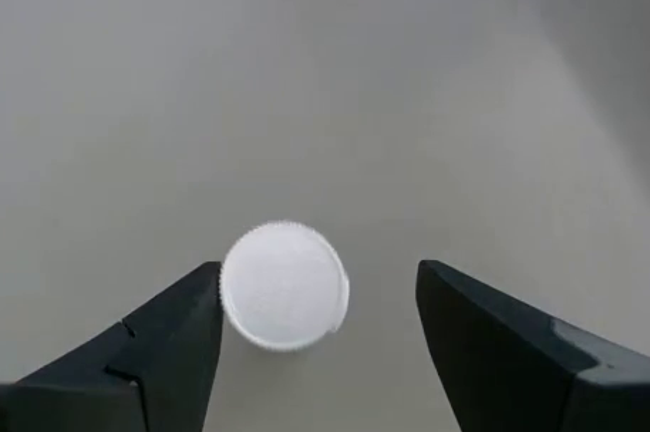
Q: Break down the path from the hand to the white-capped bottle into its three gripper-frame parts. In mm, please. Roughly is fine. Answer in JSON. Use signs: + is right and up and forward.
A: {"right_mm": -11, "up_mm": 7, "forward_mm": -11}
